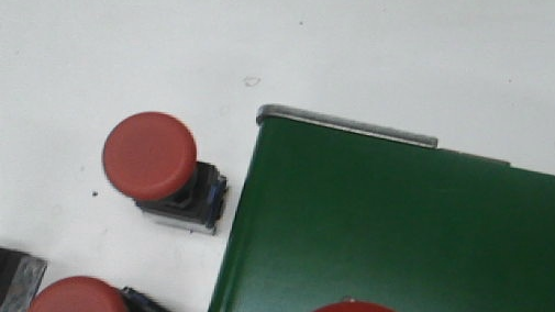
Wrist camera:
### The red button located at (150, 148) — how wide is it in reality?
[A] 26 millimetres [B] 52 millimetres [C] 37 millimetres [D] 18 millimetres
[C]

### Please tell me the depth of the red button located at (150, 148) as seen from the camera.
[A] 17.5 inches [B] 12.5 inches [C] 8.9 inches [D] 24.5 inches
[C]

